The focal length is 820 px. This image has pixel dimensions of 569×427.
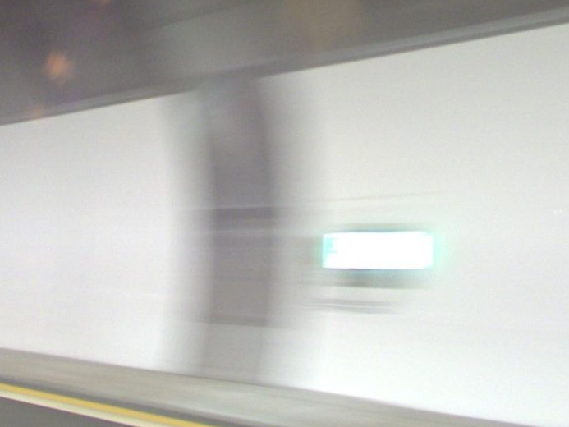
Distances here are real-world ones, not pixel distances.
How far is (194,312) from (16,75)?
4026 mm

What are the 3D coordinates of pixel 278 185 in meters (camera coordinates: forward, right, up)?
(8.27, -0.06, 0.27)

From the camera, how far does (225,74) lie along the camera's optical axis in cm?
838

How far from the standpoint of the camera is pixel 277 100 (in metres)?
8.10

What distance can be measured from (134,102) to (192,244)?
1.75 metres

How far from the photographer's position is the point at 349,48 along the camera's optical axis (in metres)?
7.43

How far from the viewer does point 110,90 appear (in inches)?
377

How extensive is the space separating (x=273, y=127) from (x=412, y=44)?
173 centimetres

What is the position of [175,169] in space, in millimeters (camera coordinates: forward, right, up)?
(9199, -1226, 481)

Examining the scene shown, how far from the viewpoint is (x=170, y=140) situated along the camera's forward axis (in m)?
9.18

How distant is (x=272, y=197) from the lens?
8.34 m

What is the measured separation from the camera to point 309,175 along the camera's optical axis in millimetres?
7994

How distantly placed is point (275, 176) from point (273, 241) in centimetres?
64

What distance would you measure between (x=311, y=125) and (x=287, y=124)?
10.6 inches

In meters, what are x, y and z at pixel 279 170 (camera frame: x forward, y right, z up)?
(8.27, -0.05, 0.42)

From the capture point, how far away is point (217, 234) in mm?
8736

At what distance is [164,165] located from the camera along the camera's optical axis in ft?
30.5

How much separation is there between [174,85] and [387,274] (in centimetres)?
323
